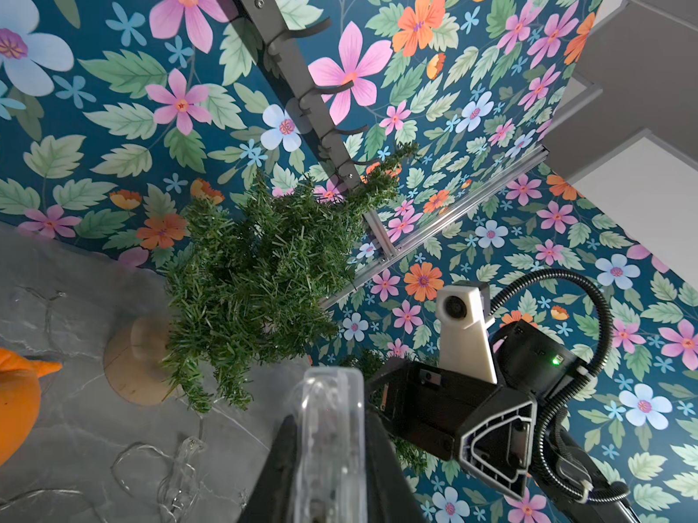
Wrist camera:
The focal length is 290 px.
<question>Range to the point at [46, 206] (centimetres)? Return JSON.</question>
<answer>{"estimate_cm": 35.9}</answer>
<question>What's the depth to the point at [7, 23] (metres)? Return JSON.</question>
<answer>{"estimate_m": 0.241}</answer>
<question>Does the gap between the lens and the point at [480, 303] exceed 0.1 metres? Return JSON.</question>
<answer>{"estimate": true}</answer>
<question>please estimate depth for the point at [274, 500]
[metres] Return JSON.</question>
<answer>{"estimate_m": 0.056}</answer>
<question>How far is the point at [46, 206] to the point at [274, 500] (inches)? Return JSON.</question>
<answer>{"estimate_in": 19.4}</answer>
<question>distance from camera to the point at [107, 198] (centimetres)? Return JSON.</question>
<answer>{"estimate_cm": 39.2}</answer>
